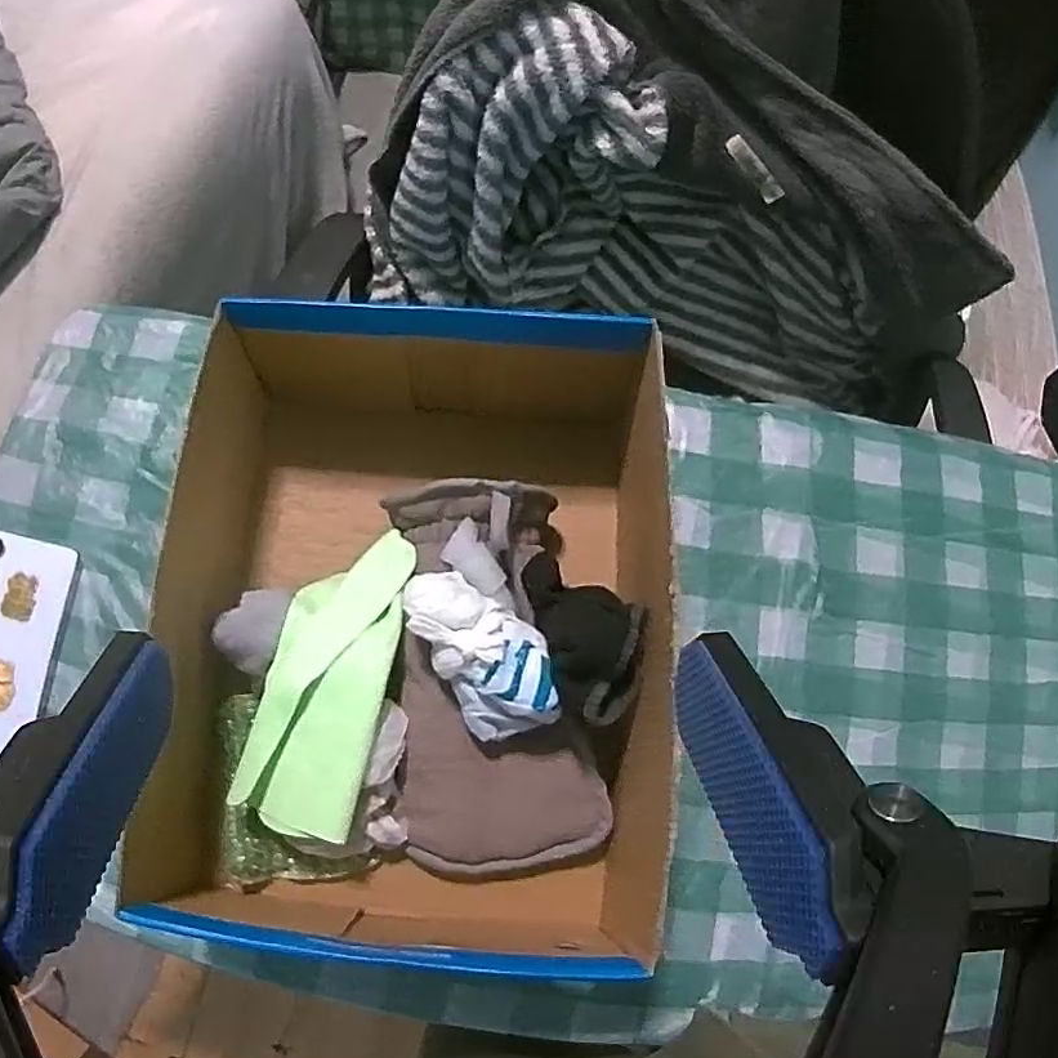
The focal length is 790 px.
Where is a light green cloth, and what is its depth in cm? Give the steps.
Location: (329, 696)
Endpoints: (269, 663), (386, 700)
Span in pixels = sqrt((386 - 269)^2 + (700 - 663)^2) = 123 px
Real span: about 6.0 cm
Depth = focal length * real span / span in pixels = 790 * 6.0 / 123 = 38.5 cm
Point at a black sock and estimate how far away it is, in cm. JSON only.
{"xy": [592, 632], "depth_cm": 34.7}
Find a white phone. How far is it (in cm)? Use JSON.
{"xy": [0, 670], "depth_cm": 42.3}
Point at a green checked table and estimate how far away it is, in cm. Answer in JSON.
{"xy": [940, 593], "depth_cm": 41.9}
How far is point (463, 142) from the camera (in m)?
0.545
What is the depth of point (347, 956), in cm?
26.4
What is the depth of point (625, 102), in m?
0.488
